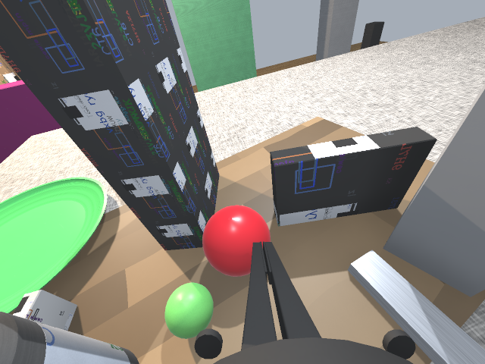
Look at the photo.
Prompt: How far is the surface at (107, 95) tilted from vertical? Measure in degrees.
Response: 0

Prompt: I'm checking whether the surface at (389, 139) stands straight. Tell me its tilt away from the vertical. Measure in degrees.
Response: 90

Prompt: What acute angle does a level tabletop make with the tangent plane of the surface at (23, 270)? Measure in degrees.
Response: 0

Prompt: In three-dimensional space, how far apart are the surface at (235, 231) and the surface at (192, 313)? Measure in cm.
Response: 6.9

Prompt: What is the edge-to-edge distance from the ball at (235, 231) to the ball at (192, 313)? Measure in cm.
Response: 1.7

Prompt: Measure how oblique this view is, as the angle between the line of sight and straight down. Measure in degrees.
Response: 48

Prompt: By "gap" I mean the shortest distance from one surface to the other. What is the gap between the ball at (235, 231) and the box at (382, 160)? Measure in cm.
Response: 2.1

